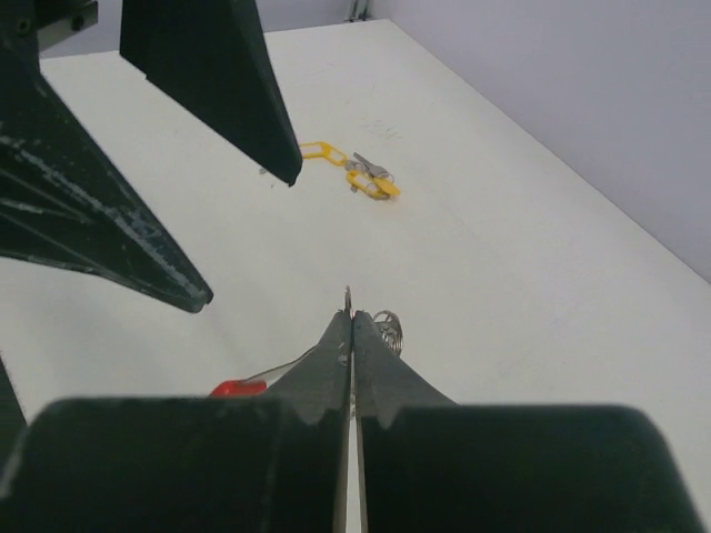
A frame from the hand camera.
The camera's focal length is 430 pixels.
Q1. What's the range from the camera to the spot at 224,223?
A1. about 42.8 cm

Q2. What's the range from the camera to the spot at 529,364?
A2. about 41.5 cm

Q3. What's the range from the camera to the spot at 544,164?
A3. about 62.0 cm

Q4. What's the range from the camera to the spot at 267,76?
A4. about 14.4 cm

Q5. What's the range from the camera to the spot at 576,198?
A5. about 59.0 cm

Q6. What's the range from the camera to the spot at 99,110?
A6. about 47.9 cm

